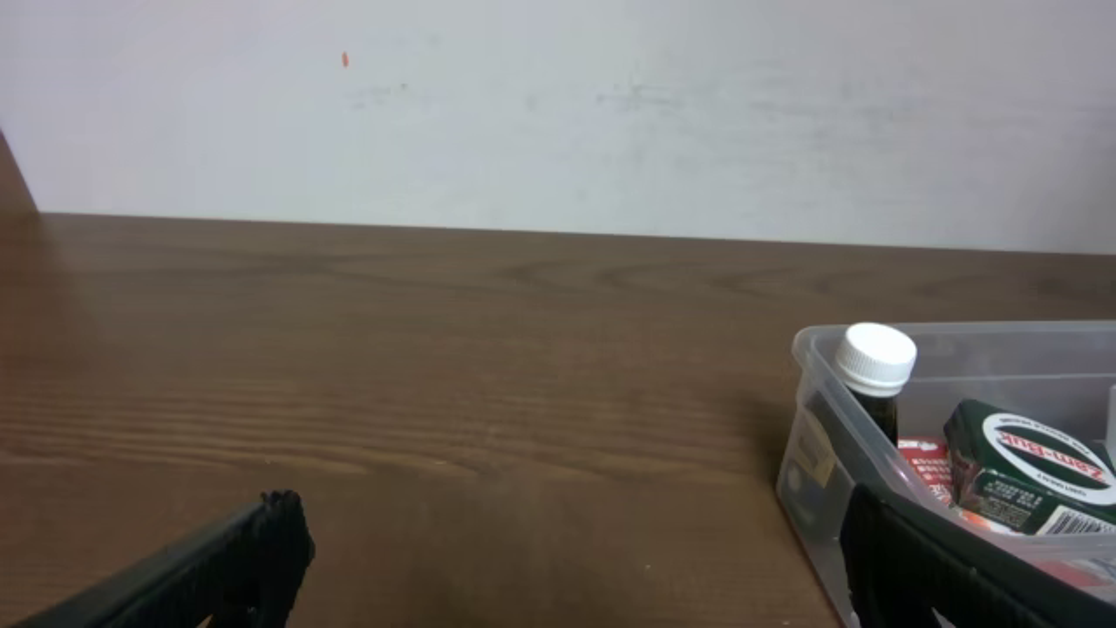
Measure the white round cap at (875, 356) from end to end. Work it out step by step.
Real size ≈ 3.1 cm
Endpoints: (863, 393), (885, 327)
Apparent size = sqrt((885 - 863)^2 + (393 - 327)^2) = 70 px
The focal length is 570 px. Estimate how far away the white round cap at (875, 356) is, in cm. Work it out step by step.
Depth = focal length * real size / apparent size = 570 * 3.1 / 70 = 25.2 cm
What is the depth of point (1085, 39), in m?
0.527
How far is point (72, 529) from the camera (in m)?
0.276
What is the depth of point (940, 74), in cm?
53.9
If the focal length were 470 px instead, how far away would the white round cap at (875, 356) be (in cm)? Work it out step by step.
Depth = focal length * real size / apparent size = 470 * 3.1 / 70 = 20.8 cm
